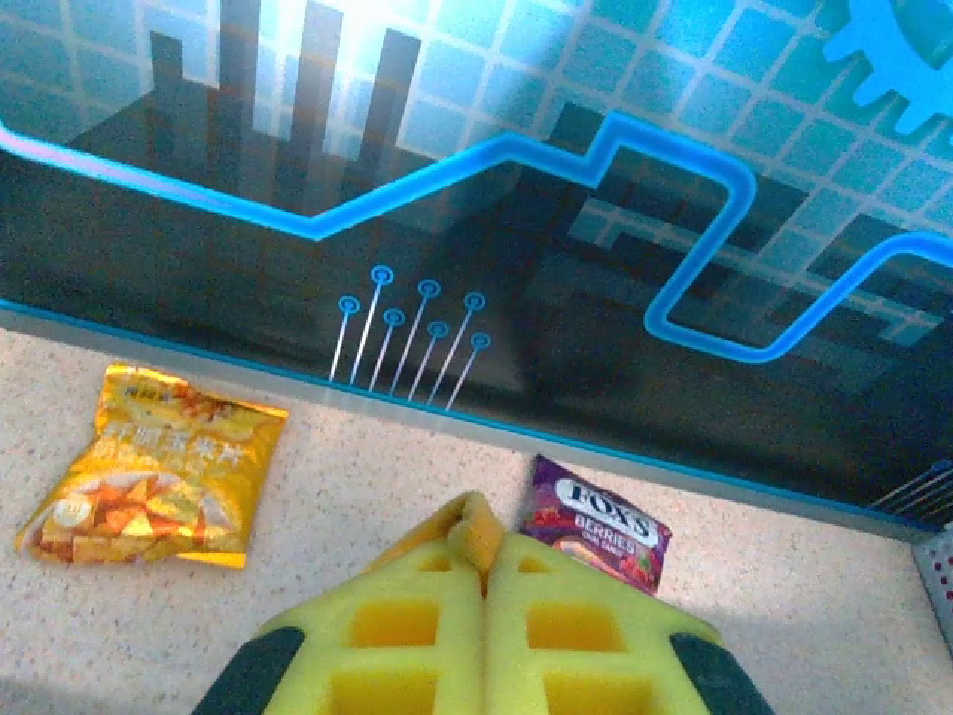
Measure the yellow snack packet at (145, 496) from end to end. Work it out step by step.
True size ≈ 13.5 cm
Opposite edges: (127, 562), (179, 379)
Apparent size = √((179 - 127)² + (562 - 379)²) = 190 px
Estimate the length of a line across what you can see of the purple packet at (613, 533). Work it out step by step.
True size ≈ 12.5 cm
Opposite edges: (525, 491), (663, 558)
Apparent size = √((663 - 525)² + (558 - 491)²) = 153 px
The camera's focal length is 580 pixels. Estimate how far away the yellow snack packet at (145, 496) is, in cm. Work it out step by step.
Distance = focal length · true size / apparent size = 580 · 13.5 / 190 = 41.2 cm
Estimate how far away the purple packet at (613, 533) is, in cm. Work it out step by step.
Distance = focal length · true size / apparent size = 580 · 12.5 / 153 = 47.4 cm
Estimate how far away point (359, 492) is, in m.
0.454
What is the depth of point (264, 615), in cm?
37.6
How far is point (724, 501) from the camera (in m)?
0.575
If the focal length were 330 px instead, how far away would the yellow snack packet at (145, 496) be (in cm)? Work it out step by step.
Distance = focal length · true size / apparent size = 330 · 13.5 / 190 = 23.4 cm
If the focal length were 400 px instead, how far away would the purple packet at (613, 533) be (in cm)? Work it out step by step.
Distance = focal length · true size / apparent size = 400 · 12.5 / 153 = 32.7 cm
